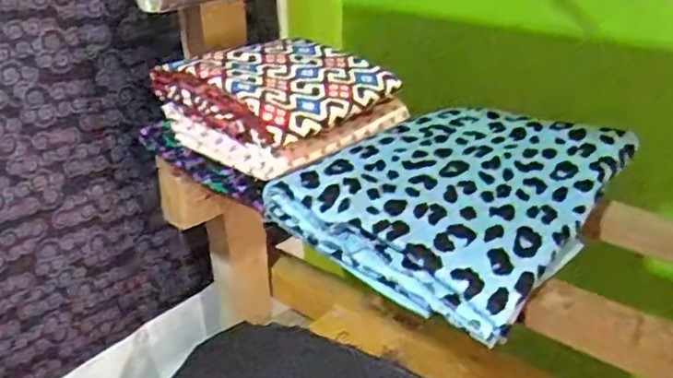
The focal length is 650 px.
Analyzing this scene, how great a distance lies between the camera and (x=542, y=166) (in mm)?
537

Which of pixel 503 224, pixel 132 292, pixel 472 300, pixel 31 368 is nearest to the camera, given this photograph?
pixel 472 300

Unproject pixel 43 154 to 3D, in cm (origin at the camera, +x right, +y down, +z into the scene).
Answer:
(-28.3, -3.3, 62.6)

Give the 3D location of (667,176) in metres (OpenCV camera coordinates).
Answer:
(0.431, -0.016, 0.842)

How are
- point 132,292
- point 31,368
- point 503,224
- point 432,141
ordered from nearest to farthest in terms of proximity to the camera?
point 503,224 → point 432,141 → point 31,368 → point 132,292

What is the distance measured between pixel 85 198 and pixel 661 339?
0.543 metres

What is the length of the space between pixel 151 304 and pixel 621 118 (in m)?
0.657

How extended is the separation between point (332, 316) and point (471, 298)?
34.9 centimetres

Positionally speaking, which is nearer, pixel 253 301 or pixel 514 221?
pixel 514 221

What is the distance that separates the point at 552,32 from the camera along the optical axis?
0.737 meters

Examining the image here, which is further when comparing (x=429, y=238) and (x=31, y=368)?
(x=31, y=368)

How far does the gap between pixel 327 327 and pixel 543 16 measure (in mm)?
428

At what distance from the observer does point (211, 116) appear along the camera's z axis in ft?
1.770

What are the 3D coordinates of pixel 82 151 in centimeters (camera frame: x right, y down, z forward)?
(-25.8, -3.8, 65.8)

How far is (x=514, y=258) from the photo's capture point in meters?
0.436

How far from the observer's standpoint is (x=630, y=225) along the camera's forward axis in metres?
0.571

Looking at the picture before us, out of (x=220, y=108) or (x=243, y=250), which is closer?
(x=220, y=108)

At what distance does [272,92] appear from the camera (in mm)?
537

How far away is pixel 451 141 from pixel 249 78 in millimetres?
186

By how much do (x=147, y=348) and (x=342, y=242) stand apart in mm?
447

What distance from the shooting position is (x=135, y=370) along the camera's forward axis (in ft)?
2.608

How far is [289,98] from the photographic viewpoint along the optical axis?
0.539m

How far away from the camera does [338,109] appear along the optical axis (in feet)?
1.786
